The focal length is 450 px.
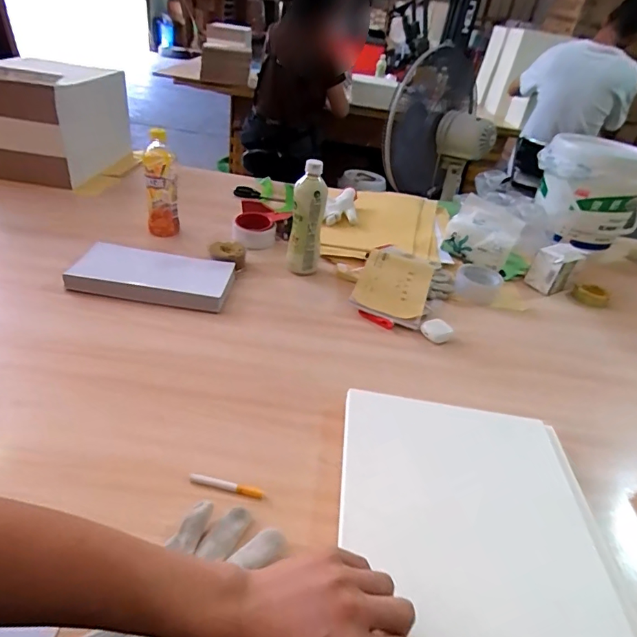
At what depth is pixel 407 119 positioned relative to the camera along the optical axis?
141.5cm

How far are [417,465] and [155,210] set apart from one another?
73.3 cm

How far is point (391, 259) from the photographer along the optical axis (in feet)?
2.966

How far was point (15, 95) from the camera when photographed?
102.2 centimetres

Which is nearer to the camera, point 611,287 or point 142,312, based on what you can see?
point 142,312

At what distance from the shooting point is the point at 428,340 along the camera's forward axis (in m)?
0.774

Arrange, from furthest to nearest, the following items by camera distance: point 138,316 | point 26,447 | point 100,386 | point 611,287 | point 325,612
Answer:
point 611,287, point 138,316, point 100,386, point 26,447, point 325,612

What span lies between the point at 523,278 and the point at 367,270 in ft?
1.250

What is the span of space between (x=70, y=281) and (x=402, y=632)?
70.6cm

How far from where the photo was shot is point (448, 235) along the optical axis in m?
1.017

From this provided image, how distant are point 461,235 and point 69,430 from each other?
2.727 feet

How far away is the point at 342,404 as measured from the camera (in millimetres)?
623

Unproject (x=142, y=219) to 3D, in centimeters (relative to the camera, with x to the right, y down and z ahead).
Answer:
(-42.5, -23.9, 109.4)

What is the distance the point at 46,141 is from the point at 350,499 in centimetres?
113.4

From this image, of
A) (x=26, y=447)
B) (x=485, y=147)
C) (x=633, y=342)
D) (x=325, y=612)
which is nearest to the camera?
(x=325, y=612)

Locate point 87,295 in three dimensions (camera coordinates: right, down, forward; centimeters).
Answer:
(-38.7, -3.9, 76.0)

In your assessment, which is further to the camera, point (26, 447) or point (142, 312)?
point (142, 312)

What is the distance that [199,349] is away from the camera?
686 mm

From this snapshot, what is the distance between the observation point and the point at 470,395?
68.3 cm

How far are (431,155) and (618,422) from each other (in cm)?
97.5

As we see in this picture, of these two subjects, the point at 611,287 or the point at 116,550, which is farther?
the point at 611,287

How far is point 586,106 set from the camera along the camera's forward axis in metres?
1.957

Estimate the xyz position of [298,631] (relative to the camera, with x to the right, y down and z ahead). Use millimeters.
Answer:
(-14, 216, 315)
